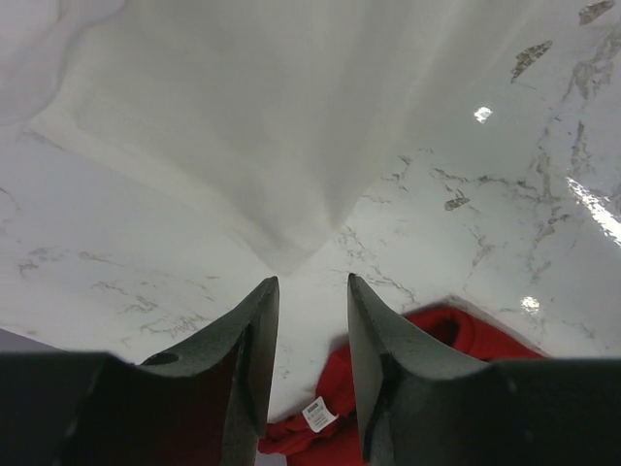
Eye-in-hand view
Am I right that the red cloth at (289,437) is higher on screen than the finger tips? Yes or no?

No.

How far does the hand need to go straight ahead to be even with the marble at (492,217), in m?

Approx. 0.035 meters.

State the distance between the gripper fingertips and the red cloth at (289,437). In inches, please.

About 9.7 inches from the red cloth at (289,437).

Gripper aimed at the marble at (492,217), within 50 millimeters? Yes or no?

no

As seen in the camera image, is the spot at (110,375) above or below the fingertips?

The spot at (110,375) appears below the fingertips in the camera image.

